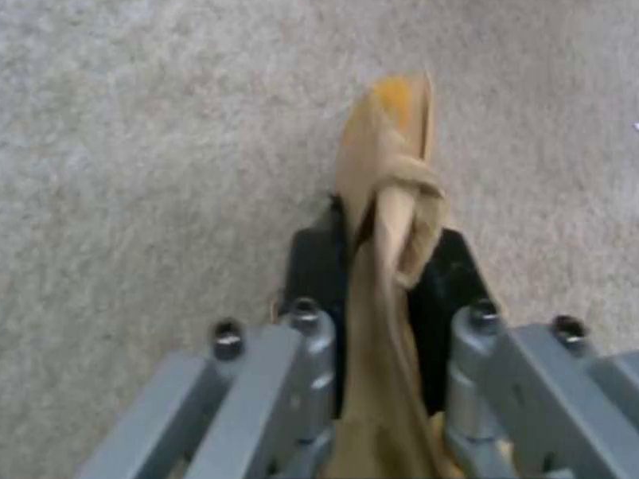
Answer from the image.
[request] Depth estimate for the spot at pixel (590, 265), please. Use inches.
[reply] about 8.0 inches
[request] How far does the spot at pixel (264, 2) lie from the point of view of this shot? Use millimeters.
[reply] about 180 millimeters
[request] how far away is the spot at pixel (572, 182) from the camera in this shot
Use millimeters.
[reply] about 220 millimeters
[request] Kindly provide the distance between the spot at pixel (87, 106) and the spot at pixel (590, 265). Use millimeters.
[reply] about 240 millimeters
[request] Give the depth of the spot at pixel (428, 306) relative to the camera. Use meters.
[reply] about 0.095 meters
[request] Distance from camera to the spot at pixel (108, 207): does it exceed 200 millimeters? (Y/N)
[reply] N
